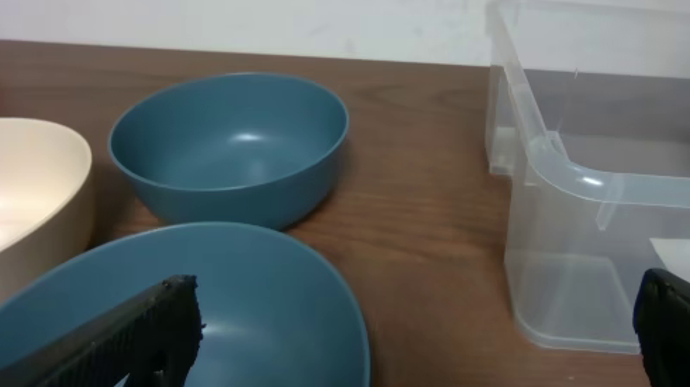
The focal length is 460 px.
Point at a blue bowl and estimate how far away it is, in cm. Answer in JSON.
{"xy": [226, 147], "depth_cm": 40.4}
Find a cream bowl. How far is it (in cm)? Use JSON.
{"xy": [21, 156], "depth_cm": 32.2}
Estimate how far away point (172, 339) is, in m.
0.089
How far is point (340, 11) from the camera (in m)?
0.581
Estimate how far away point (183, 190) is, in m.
0.273
